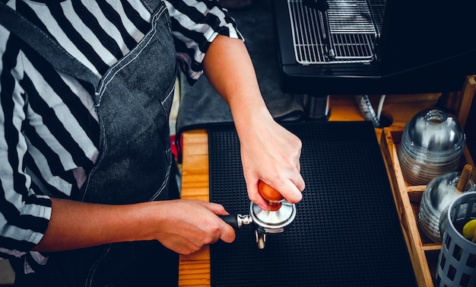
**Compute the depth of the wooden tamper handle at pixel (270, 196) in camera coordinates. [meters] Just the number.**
1.074

